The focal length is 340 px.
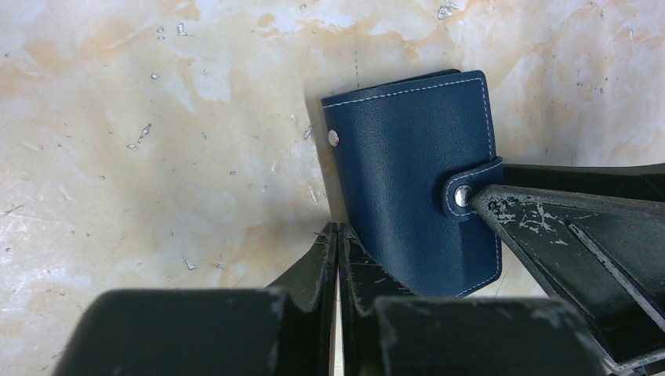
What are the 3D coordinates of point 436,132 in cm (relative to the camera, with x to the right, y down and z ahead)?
(4.2, -2.3, 14.3)

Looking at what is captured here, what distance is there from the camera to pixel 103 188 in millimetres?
119

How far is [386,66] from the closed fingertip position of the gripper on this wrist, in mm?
76

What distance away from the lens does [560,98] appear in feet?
0.630

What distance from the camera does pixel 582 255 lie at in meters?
0.130

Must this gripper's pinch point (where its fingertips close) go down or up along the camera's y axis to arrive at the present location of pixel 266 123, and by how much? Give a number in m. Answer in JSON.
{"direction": "up", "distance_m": 0.045}

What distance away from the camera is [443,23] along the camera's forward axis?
157mm

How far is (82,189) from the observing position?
0.382 ft

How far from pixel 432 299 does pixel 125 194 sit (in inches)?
4.86

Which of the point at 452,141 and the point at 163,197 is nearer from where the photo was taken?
the point at 163,197

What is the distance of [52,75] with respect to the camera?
0.356 feet

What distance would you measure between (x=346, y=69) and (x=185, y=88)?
6.4 centimetres

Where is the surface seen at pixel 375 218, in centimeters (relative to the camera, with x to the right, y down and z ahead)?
(1.5, 1.3, 13.9)

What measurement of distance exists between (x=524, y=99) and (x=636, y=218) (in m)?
0.087

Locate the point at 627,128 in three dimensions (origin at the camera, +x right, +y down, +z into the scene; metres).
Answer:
(0.189, -0.039, 0.218)

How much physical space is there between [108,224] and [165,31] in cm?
7.2

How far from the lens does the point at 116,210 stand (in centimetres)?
12.1

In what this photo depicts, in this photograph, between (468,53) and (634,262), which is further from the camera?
(468,53)

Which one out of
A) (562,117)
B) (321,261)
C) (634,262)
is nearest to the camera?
(321,261)

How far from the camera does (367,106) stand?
13.1cm

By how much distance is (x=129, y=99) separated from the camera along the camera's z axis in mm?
117

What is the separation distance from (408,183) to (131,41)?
0.375 feet

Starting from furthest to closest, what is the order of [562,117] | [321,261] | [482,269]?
[562,117] > [482,269] > [321,261]

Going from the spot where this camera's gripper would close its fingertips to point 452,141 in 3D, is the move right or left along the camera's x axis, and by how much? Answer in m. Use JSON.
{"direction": "right", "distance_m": 0.050}

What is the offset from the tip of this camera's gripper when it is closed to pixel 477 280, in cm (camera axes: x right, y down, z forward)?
(6.8, 2.5, 1.4)

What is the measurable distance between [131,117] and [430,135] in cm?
11.4
